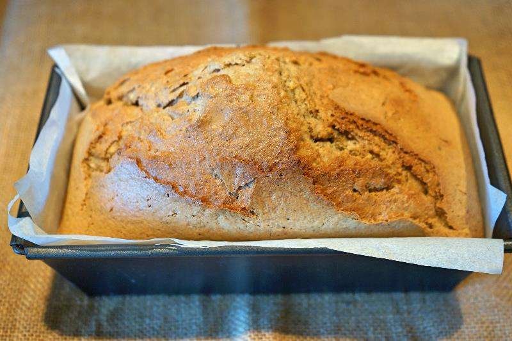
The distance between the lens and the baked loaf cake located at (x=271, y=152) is 38.3cm.
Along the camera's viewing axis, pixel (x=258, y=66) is 40.5cm out.
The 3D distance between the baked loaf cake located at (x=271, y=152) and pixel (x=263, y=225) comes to 4.1cm.
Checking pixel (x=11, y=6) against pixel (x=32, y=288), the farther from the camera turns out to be pixel (x=11, y=6).
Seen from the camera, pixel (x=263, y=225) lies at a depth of 39.3cm.
